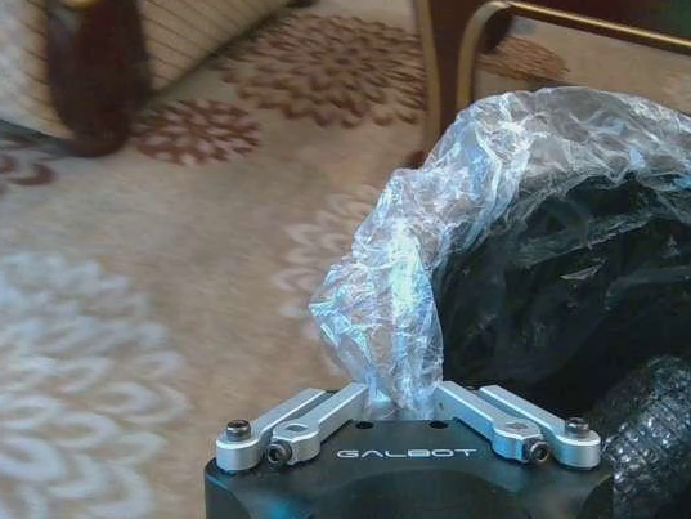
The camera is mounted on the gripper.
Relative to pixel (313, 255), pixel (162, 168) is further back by 0.11 metres.
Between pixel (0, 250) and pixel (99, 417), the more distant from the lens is pixel (0, 250).
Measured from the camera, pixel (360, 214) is 0.78 metres away.
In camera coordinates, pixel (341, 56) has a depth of 1.20 metres.
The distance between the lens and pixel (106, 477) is 0.47 metres.
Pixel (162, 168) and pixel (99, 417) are 0.43 metres apart.
